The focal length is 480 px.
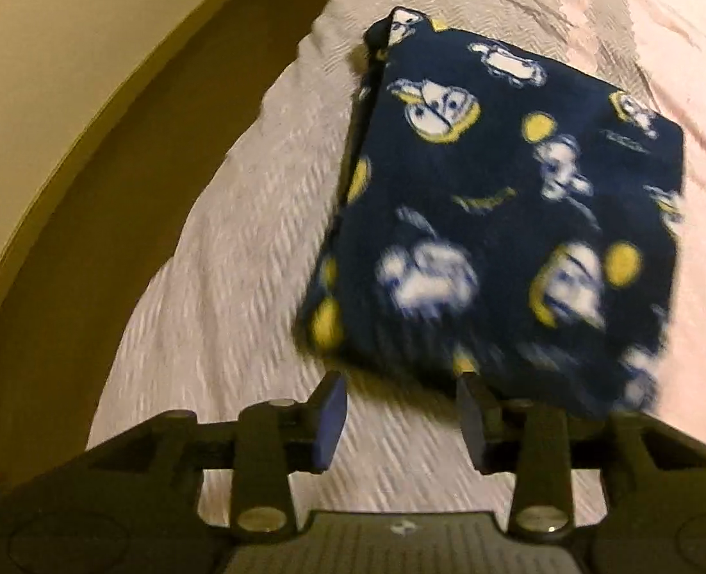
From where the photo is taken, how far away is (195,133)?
1224 mm

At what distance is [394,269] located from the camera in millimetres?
253

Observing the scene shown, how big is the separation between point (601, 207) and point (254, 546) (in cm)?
29.2

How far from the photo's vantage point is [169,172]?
1.174 metres

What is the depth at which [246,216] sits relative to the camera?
32.9 cm

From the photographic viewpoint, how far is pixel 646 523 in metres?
0.051

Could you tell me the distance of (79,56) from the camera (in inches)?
38.57

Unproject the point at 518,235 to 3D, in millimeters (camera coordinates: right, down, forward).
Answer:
(94, -30, 261)

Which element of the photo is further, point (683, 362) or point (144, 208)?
point (144, 208)

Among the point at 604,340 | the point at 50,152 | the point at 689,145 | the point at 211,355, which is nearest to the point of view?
the point at 604,340

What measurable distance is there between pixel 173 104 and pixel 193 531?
1433mm

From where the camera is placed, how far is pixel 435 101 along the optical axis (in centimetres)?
30.5

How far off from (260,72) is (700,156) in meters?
1.232

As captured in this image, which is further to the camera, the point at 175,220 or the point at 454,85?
the point at 175,220

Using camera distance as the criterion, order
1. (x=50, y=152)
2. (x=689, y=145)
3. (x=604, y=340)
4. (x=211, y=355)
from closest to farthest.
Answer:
(x=604, y=340) → (x=211, y=355) → (x=689, y=145) → (x=50, y=152)

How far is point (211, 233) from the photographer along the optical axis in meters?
0.327

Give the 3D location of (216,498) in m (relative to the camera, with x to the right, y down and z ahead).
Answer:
(-0.078, 0.117, 0.242)

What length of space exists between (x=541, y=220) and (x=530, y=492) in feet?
0.751

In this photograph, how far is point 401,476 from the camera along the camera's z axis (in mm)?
256

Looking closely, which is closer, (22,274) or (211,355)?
(211,355)

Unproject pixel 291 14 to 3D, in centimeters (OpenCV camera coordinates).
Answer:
(-23.2, -91.8, 142.8)

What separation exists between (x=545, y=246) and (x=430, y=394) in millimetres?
110

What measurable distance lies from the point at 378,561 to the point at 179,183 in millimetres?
1232
